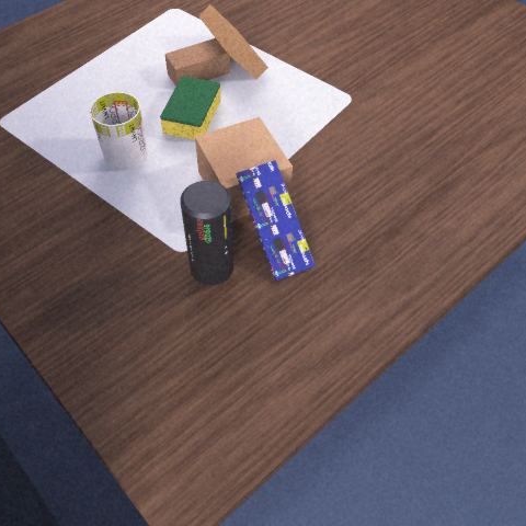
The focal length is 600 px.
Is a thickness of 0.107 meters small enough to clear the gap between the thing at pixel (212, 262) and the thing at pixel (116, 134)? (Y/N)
Y
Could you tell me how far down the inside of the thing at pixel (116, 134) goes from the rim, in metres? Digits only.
0.075
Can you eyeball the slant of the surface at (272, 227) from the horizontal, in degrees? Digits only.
31
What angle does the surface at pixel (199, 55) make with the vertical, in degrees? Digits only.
89
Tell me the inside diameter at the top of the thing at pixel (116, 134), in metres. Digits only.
0.062
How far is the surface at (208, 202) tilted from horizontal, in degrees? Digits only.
0
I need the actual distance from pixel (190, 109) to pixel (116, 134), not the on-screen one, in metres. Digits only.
0.129
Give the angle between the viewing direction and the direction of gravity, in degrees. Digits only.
35
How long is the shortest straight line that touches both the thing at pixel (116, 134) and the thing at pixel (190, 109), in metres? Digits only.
0.032
